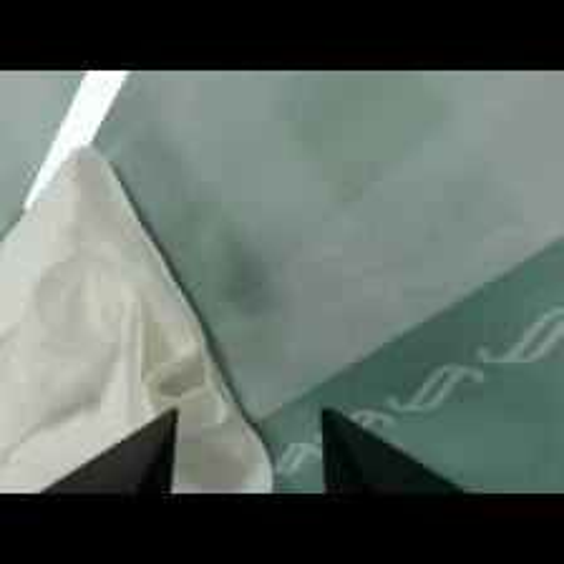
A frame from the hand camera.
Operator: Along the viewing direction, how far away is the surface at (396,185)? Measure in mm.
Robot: 177 mm
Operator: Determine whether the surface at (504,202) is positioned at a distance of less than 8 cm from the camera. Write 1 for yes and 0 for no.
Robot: 0
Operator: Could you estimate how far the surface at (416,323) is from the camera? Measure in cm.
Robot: 18.6 cm
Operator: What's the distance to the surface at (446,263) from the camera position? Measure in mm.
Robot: 174 mm
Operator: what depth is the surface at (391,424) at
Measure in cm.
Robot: 20.1 cm
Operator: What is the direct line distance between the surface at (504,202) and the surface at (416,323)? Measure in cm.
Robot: 4.6 cm
